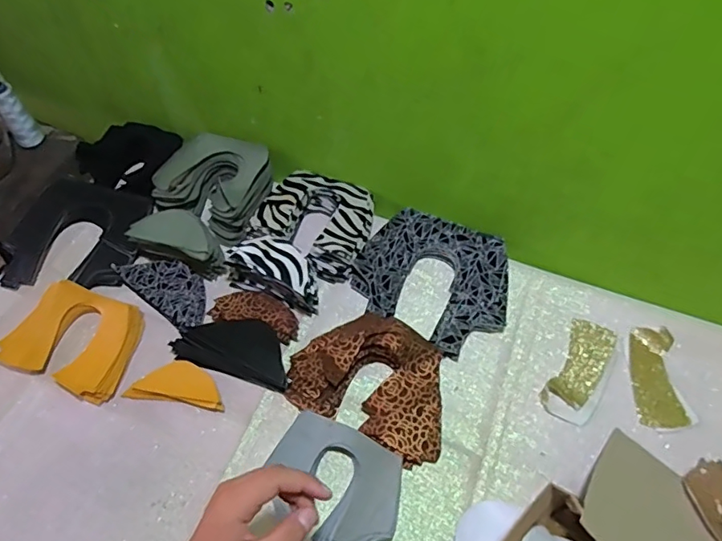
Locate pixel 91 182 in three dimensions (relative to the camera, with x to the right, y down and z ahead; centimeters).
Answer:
(-43.0, -14.1, 78.8)

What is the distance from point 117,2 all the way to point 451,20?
18.81 inches

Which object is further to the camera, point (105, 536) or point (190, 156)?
point (190, 156)

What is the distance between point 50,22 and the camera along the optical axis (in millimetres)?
783

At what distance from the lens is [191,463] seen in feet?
1.902

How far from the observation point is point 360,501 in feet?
1.776

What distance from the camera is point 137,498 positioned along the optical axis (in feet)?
1.839

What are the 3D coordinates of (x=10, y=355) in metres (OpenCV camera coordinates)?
(-0.445, 0.109, 0.616)

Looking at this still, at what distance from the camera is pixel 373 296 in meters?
0.675

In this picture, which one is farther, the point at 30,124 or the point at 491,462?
the point at 30,124

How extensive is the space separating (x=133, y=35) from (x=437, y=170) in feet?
1.582

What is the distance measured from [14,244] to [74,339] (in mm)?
182

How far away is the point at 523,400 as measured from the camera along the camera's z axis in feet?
2.102

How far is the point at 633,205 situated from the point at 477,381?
0.266 meters

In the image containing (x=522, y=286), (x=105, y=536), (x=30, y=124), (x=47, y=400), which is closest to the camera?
(x=105, y=536)

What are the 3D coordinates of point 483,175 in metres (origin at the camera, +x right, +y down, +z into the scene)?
(0.153, -0.120, 0.670)

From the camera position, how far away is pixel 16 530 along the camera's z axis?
0.528 m

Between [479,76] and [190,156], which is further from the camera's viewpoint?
[190,156]

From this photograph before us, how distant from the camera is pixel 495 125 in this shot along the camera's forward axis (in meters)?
0.603

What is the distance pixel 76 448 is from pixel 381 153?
1.780ft

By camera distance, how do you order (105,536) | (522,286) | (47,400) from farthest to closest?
(522,286)
(47,400)
(105,536)

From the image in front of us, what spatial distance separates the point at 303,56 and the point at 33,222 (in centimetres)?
46.6

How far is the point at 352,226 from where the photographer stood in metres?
0.716
